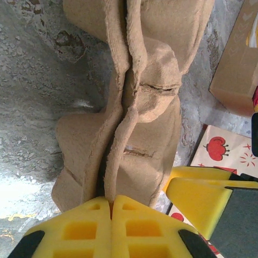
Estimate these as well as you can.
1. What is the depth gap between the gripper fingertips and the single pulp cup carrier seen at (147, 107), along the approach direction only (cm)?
1.8 cm
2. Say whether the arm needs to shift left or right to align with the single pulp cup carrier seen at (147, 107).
Right
